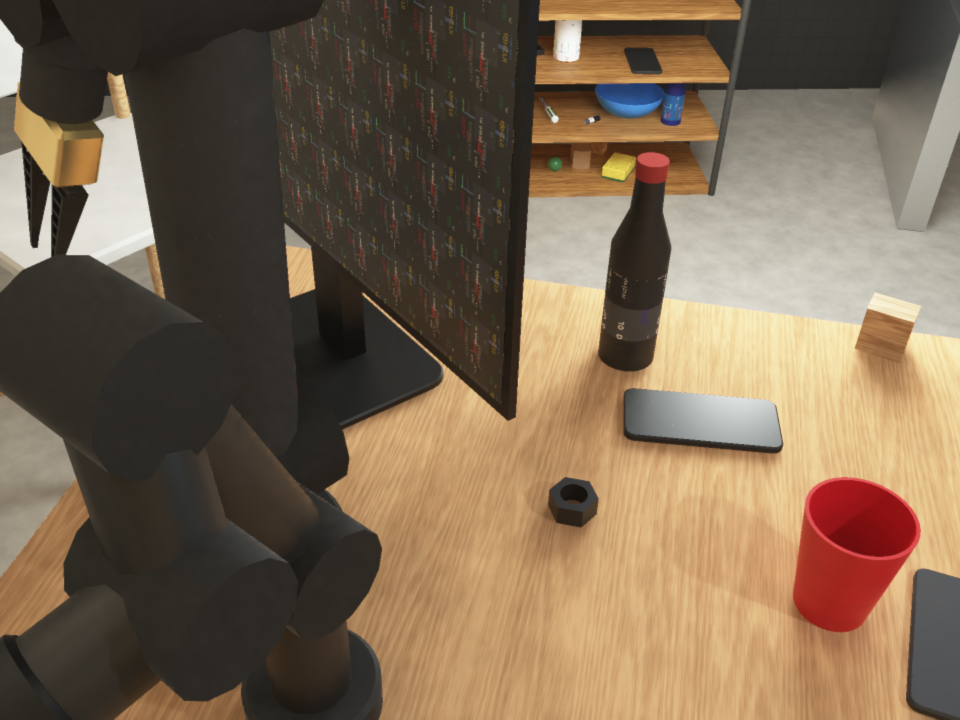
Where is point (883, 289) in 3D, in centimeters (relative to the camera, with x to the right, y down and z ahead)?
(94.6, -16.5, 231.7)

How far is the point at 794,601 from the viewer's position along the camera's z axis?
81.1 centimetres

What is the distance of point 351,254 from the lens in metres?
0.902

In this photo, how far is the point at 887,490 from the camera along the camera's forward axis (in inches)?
30.40

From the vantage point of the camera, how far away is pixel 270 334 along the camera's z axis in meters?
0.652

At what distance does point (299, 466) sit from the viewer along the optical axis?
0.736 metres

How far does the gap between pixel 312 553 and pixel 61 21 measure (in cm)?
43.3

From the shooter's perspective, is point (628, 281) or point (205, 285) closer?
point (205, 285)

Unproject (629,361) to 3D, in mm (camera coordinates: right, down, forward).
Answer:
(157, 2, 1038)

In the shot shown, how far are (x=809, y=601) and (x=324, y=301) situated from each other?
547 mm

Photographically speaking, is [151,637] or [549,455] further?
[549,455]

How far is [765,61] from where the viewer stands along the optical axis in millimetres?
3165

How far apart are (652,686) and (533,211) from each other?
1929 mm

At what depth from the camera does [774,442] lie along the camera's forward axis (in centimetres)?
95.2

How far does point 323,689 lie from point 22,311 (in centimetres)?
36.1

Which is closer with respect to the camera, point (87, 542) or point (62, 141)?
point (87, 542)

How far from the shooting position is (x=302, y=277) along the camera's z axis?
3.850 feet
